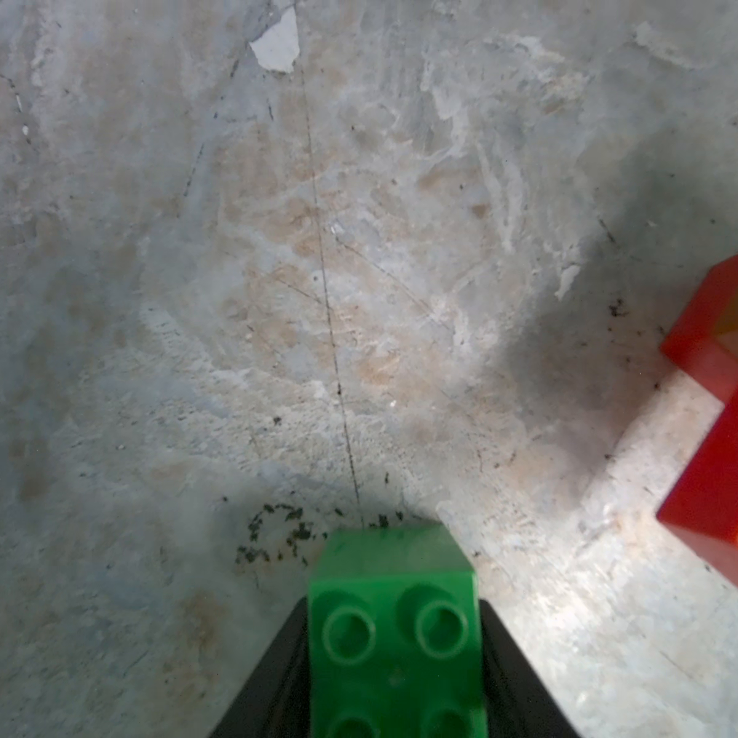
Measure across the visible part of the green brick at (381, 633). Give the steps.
Physical size ≈ 3.2 cm
Edge pixels: (308, 636), (480, 631)
Apparent size = √((480 − 308)² + (636 − 631)²) = 172 px
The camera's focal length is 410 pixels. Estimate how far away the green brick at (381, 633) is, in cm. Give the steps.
Distance from the camera = focal length × physical size ÷ apparent size = 410 × 3.2 ÷ 172 = 7.6 cm
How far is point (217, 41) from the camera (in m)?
0.129
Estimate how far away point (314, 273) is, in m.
0.122
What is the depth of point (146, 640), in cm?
11.0
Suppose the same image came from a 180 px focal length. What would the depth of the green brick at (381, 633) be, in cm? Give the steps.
Distance from the camera = focal length × physical size ÷ apparent size = 180 × 3.2 ÷ 172 = 3.3 cm
